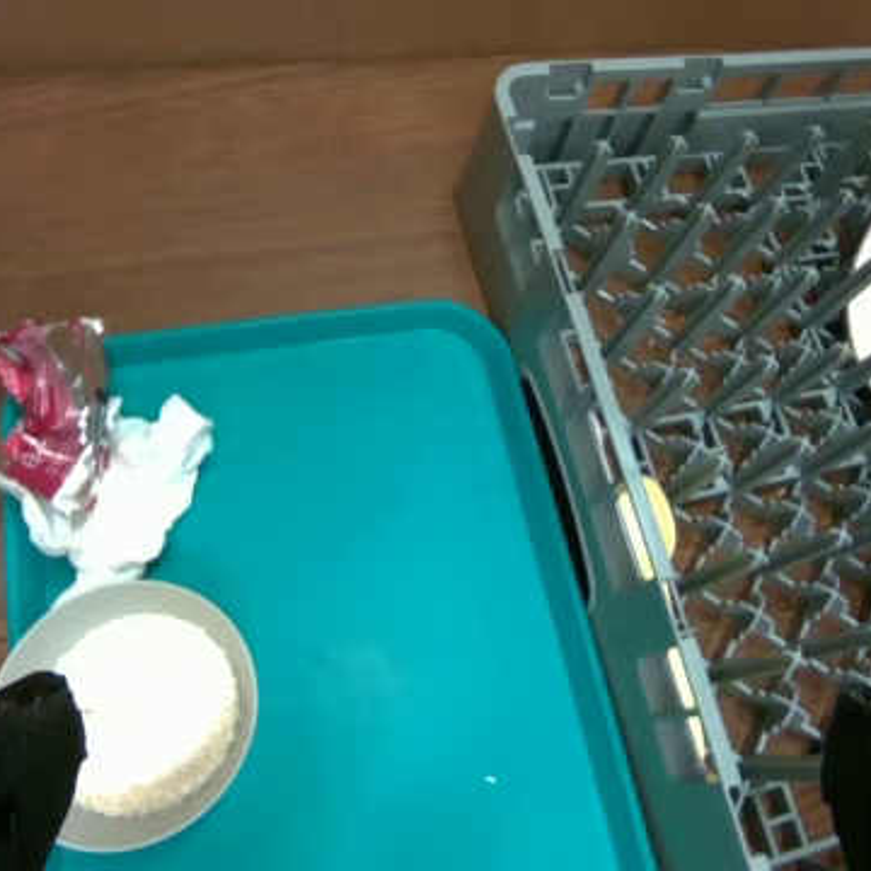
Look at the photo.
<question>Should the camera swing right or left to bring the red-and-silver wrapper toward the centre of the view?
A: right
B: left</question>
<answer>B</answer>
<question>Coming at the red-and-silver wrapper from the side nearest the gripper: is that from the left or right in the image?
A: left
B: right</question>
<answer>B</answer>
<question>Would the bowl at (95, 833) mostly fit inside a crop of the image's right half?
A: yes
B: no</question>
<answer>B</answer>
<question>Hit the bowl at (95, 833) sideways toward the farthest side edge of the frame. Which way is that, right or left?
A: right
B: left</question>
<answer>A</answer>
